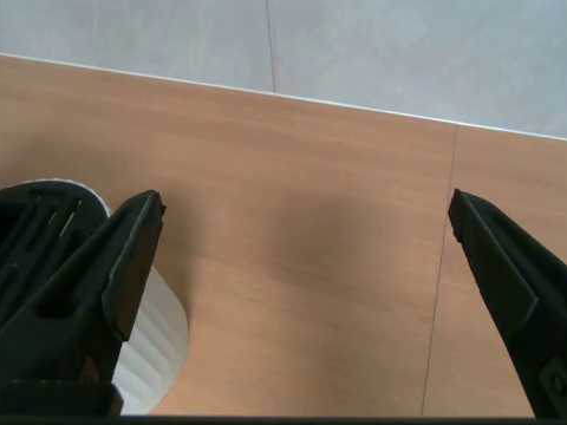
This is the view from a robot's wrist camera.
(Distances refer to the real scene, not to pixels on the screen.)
how far between point (279, 318) and point (497, 197)
Use a full sentence.
The estimated distance from point (497, 197) to point (279, 318) is 12.8 inches.
Is point (86, 79) less than 50 inches out from the lens? (Y/N)
Y
How far off is point (416, 293) from whoever took this picture? Use a full sentence.
Seen from the camera, point (416, 293) lies at a depth of 17.1 inches.
Does point (279, 318) or point (47, 207) sit farther from the camera? Use a full sentence.
In terms of distance to the camera, between point (279, 318) and point (47, 207) the larger belongs to point (279, 318).
How far away from the viewer does point (356, 355) sit? Use a full sentence.
Measured from the camera, point (356, 355) is 15.6 inches away.
Estimate how far from the lens point (447, 303) is. Use a full sentence.
Relative to the camera, point (447, 303) sits at a depth of 16.7 inches.
What's the distance to point (497, 197) from the camera position? Use a full sentence.
The camera is separated from point (497, 197) by 20.1 inches.
Distance from point (416, 293) to point (356, 355)? Use a full sentence.
The segment joining point (356, 355) and point (416, 293) has a length of 4.0 inches.
